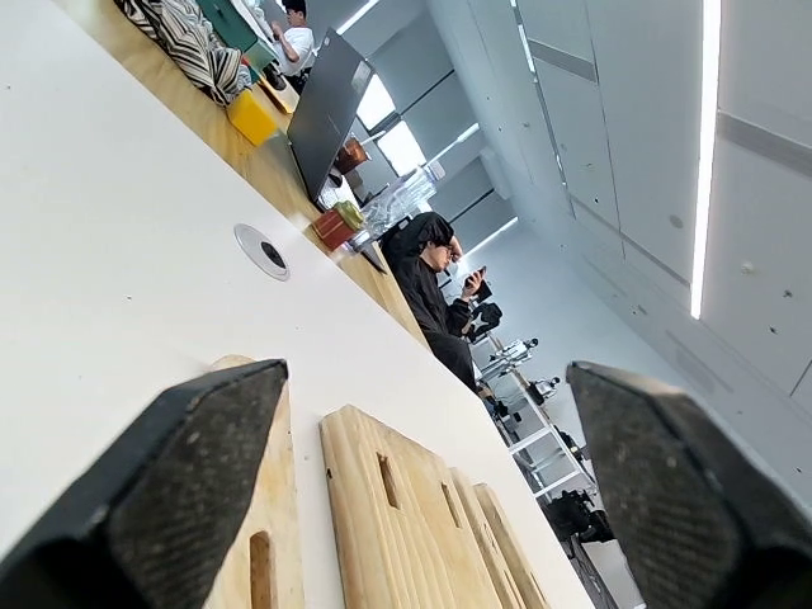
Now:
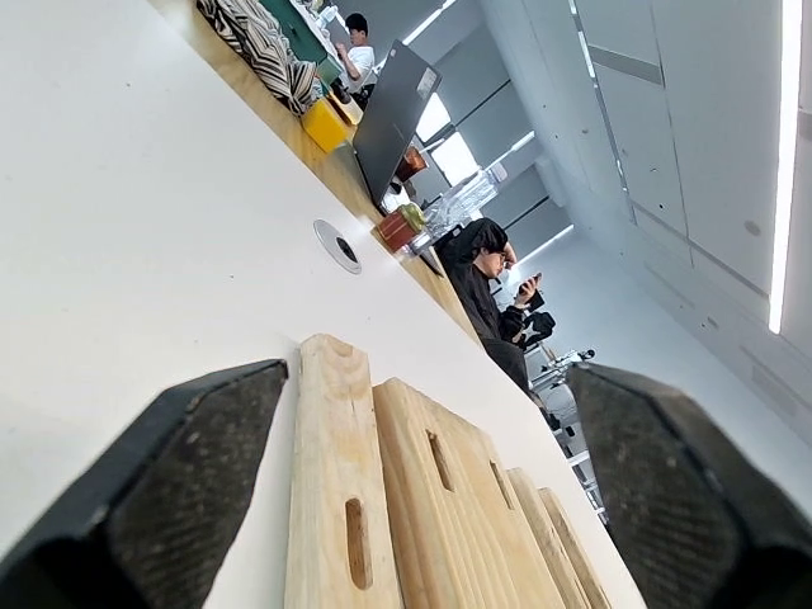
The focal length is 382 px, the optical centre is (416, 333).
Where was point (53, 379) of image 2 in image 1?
out of view
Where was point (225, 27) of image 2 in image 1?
[136, 11]
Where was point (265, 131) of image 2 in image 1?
[178, 128]
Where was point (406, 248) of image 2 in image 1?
[346, 245]
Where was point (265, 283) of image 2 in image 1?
[171, 302]
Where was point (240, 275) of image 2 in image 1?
[139, 297]
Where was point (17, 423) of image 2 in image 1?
out of view
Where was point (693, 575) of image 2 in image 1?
on the gripper
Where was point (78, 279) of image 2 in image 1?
out of view
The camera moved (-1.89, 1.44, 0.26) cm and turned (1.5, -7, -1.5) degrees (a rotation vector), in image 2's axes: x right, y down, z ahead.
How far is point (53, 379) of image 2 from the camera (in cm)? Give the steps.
In image 1: out of view, so can't triangulate
Estimated depth ≈ 10.3 cm
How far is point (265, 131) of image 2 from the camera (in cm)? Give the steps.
In image 1: (178, 128)
Lens distortion: small
Without the rotation = (178, 128) rotated by (-1.5, 7, 1.5) degrees = (246, 148)
Parallax in x = 246 - 265 = -19 px
Pixels from centre = 246 - 416 = -170 px
Depth = (focal length * move right - pixels from centre * move ahead) / parallax = (382 * (-1.89) - (-170) * 0.26) / (-19) = (-721.98 - (-44.2)) / (-19) = -677.78 / (-19) = 35.7 cm
